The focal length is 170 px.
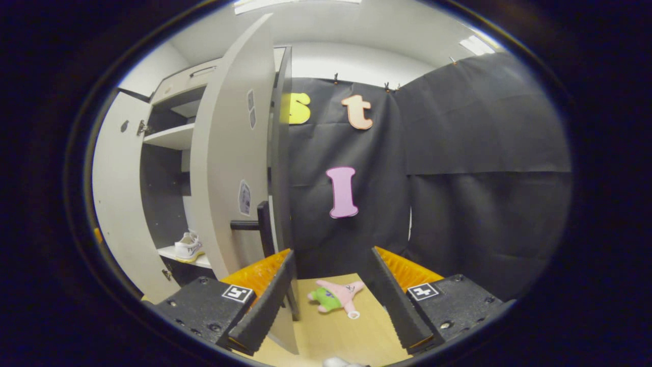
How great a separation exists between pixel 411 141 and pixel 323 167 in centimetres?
58.4

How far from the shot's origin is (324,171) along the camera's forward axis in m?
0.923

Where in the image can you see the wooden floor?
[326, 331]

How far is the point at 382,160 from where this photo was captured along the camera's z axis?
0.962 metres

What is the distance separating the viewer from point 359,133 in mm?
940

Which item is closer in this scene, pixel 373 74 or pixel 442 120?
pixel 442 120

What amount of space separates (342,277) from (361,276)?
262mm

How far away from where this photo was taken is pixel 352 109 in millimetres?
919

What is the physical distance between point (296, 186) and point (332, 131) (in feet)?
1.388

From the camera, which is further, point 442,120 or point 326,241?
point 326,241

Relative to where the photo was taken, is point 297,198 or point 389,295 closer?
point 389,295

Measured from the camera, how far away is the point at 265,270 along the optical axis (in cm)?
10.3

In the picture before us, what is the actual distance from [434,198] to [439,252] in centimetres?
35.4

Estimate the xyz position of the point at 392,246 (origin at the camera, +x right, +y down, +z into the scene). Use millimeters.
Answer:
(451, 467, 992)

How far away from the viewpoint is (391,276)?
0.089 meters

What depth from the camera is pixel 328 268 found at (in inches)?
36.86

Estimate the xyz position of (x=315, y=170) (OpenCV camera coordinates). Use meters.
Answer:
(-0.065, -0.107, 0.917)

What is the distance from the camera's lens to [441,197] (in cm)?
71.0
